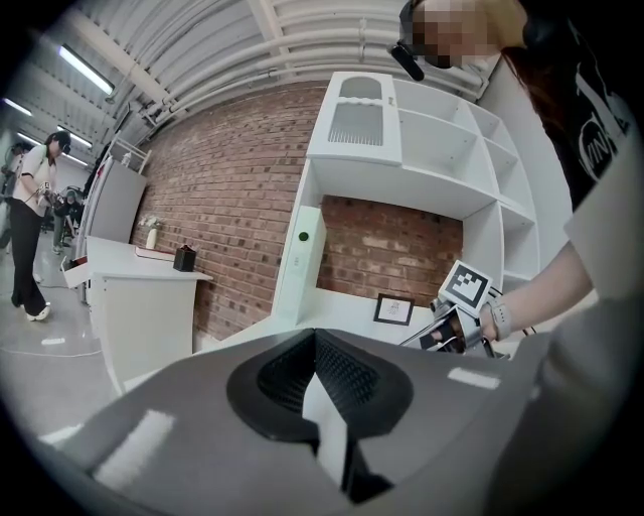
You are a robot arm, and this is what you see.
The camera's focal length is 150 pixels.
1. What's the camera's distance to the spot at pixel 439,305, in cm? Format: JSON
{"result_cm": 19.4}
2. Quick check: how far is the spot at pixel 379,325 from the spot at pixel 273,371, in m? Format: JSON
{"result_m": 0.602}
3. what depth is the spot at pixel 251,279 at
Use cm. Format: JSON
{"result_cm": 76.5}
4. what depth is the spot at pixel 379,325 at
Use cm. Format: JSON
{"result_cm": 55.3}
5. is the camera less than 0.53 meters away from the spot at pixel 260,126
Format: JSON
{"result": false}
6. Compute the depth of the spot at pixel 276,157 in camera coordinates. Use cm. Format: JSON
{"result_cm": 83.8}
